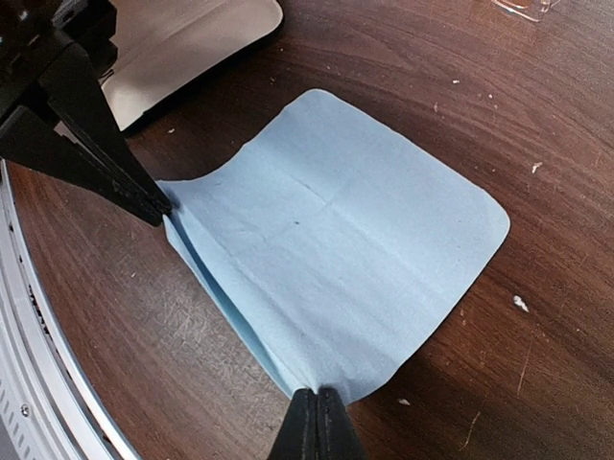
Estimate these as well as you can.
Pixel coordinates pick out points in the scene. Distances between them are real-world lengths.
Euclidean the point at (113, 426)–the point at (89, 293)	0.084 meters
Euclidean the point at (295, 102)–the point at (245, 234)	0.084 meters
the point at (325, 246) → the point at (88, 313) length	0.155 meters
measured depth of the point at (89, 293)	0.172 meters
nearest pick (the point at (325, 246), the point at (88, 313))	the point at (325, 246)
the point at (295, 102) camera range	0.181 meters
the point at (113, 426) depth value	0.138 meters
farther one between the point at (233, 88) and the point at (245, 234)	the point at (233, 88)
